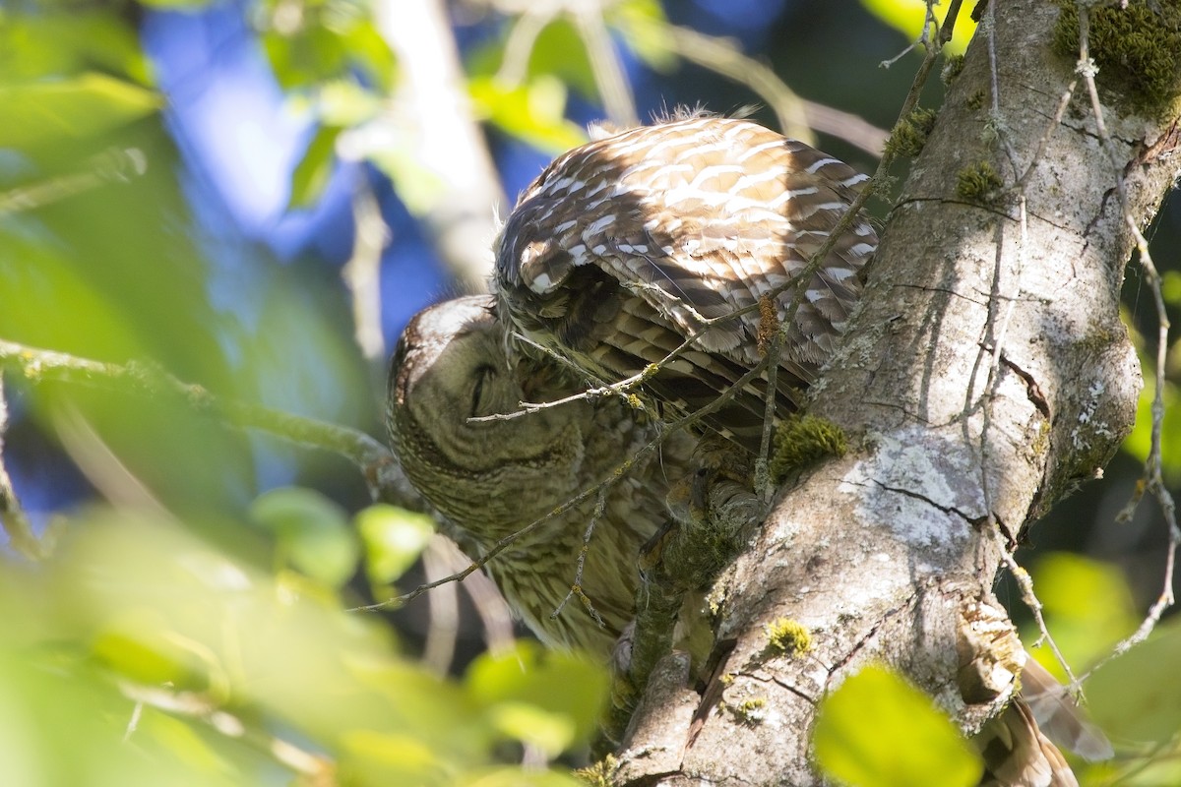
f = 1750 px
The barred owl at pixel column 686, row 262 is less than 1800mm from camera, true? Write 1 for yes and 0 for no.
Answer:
1
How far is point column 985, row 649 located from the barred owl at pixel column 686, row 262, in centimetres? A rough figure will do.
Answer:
41
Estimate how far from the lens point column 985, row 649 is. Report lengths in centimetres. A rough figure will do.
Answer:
78
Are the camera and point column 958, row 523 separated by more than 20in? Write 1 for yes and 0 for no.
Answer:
1
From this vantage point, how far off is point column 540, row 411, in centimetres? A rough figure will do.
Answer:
137
